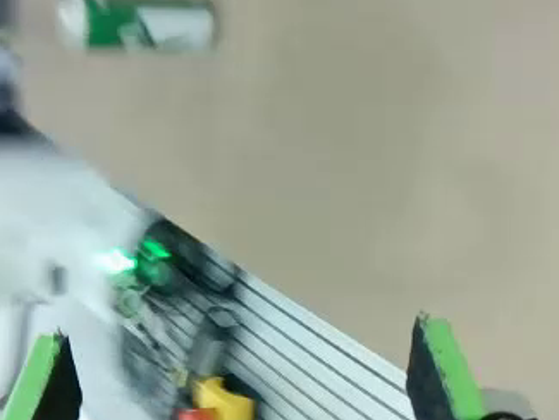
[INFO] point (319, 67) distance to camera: 18.8 inches
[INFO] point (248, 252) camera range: 22.9 inches
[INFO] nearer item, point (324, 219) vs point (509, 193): point (509, 193)
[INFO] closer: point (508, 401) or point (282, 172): point (508, 401)
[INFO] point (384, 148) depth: 17.4 inches
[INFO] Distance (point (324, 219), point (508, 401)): 15.2 inches
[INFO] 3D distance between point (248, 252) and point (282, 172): 3.7 inches
